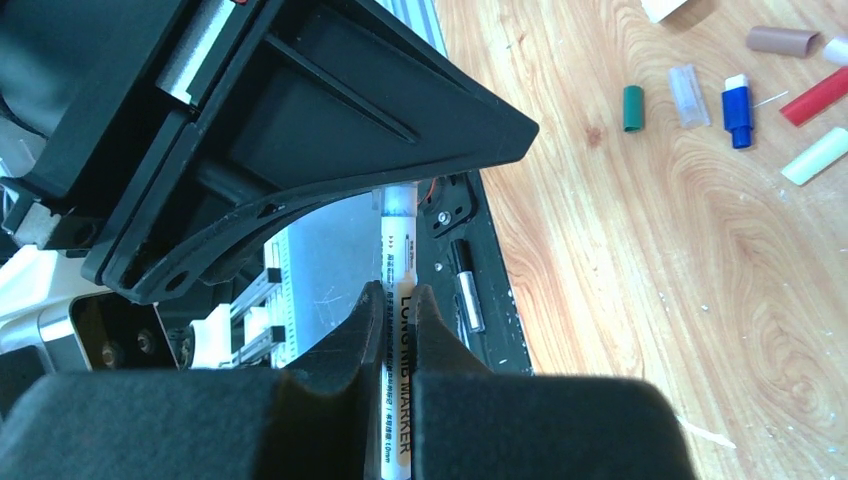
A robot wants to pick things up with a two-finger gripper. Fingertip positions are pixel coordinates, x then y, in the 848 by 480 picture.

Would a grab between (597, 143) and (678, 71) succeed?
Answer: No

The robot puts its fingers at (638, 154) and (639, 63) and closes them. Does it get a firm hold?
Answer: Yes

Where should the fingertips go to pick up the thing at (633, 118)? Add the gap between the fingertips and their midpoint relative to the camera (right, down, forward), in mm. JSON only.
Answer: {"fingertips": [[634, 63], [635, 156]], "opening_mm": 67, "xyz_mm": [152, -90, 301]}

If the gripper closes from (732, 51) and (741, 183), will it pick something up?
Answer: Yes

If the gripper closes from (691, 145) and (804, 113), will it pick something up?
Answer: No

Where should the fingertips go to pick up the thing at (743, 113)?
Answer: [[689, 128], [800, 90]]

